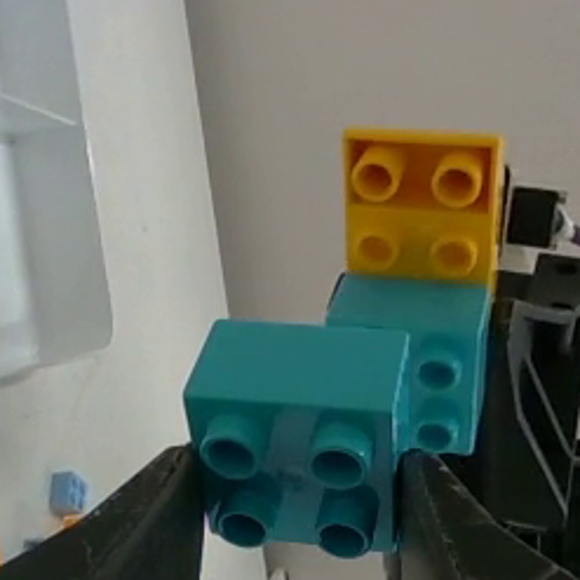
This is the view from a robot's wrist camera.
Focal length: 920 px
- As the camera sees it, how much left or right, up or down, and forward or back does the yellow brick at pixel 421,189 need to travel to get to the small light blue brick at pixel 290,402? [cm]
- 2.3 centimetres to the left, 4.1 centimetres down, 5.2 centimetres back.
- Is the 4.5 centimetres opening of the gripper wide enough for the yellow brick at pixel 421,189? Reply YES or NO.
- YES.
